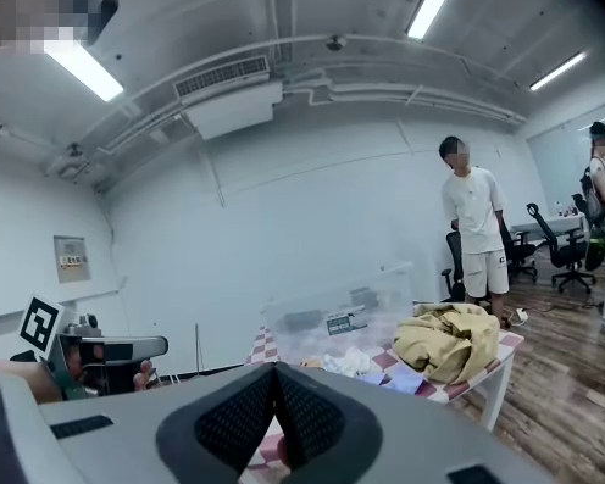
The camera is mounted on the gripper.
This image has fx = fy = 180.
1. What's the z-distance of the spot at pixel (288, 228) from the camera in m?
2.05 metres
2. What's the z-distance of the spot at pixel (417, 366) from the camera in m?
0.41 metres
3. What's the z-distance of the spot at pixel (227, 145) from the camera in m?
2.12 metres
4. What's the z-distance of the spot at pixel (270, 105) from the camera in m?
1.80 metres
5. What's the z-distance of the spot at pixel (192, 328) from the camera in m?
1.80 metres
